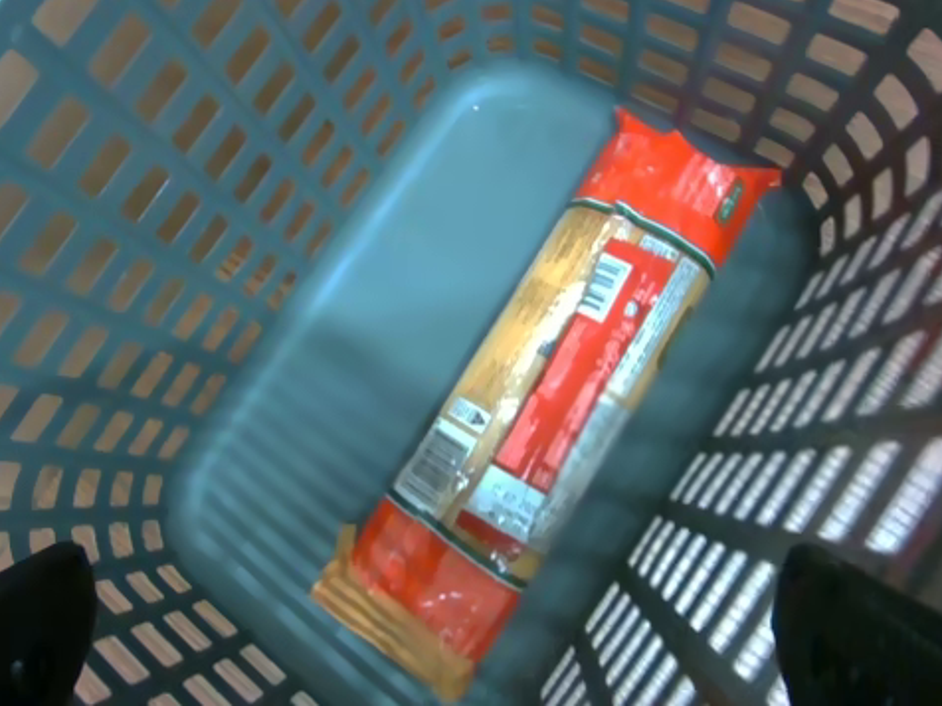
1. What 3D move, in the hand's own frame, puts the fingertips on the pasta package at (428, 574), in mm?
right: 3, then down: 161, then forward: 161
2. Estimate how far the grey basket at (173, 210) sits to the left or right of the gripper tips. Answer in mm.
left: 108
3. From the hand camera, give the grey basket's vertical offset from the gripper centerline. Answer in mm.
up: 5
